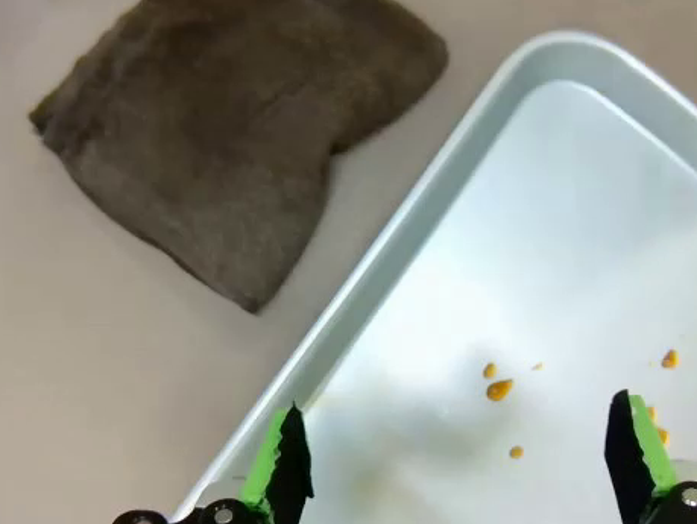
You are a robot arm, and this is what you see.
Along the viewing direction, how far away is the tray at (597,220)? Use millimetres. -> Approximately 251 mm.
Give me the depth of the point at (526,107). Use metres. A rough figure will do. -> Approximately 0.26 m.
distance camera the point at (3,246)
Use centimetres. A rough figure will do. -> Approximately 25 cm.
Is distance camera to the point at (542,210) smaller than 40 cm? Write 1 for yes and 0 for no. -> 1
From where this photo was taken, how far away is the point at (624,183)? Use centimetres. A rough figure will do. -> Approximately 25 cm.
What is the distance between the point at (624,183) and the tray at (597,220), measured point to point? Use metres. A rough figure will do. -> Approximately 0.03 m.
